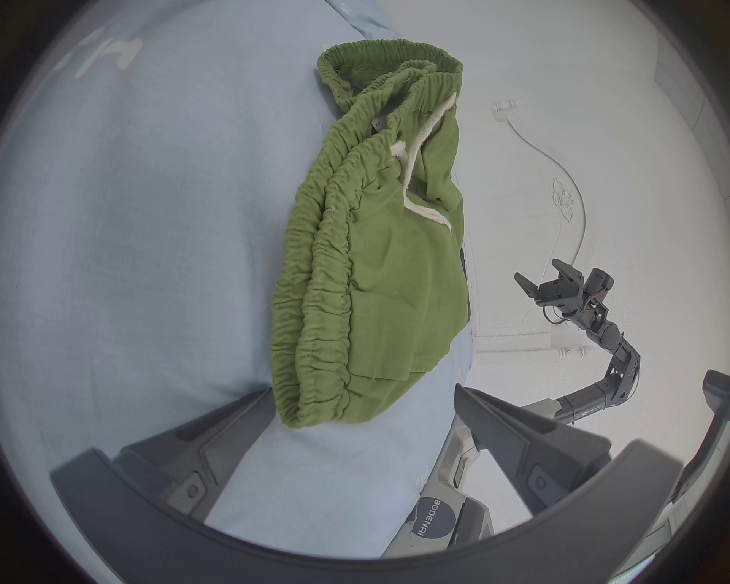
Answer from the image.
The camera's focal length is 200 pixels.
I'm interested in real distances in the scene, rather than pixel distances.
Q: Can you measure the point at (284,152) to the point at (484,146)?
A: That's roughly 125.7 cm.
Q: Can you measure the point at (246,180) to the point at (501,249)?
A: That's roughly 101.4 cm.
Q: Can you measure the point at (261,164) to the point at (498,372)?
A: That's roughly 94.5 cm.
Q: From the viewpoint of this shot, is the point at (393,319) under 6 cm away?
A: No
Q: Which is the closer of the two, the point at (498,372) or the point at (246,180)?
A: Closer: the point at (246,180)
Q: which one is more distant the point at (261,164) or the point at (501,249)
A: Probably the point at (501,249).
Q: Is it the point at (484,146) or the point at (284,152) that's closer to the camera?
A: The point at (284,152), I think.
